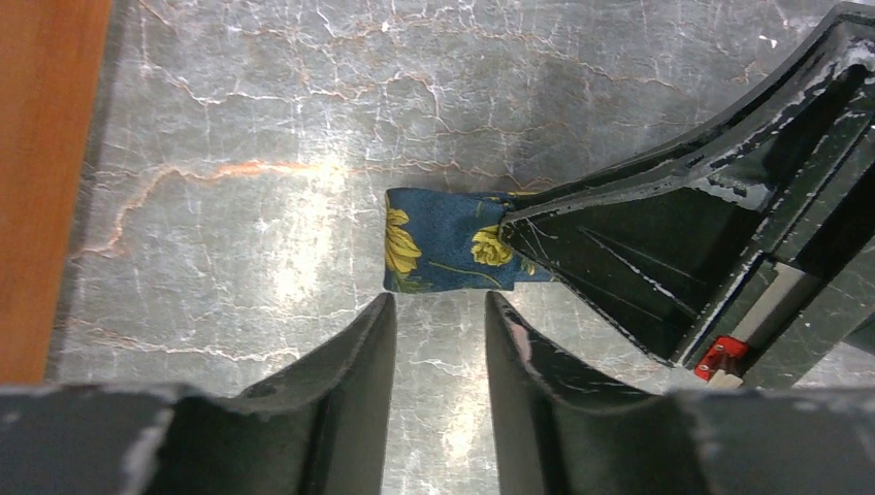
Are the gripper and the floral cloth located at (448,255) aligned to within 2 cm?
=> yes
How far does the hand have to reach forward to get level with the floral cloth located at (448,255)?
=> approximately 27 mm
